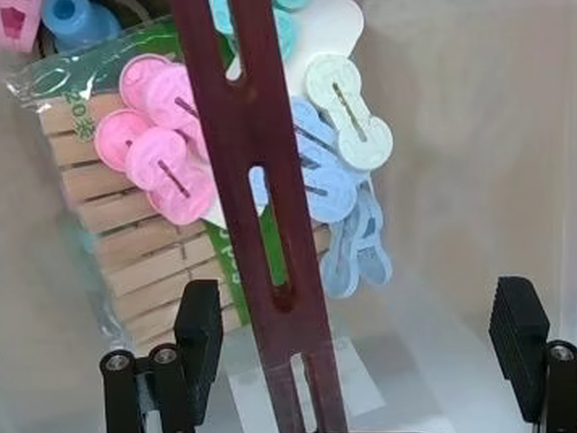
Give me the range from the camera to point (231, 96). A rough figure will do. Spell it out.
thirteen centimetres

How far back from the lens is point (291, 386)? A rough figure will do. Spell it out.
sixteen centimetres

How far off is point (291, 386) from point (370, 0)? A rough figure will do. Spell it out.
twenty centimetres

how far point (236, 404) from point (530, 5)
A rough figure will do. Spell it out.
twenty-four centimetres

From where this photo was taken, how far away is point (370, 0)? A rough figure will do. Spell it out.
twenty-nine centimetres

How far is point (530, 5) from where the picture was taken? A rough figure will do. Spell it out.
thirty-two centimetres

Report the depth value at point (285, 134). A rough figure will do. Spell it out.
thirteen centimetres

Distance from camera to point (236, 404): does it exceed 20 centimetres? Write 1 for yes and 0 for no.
1

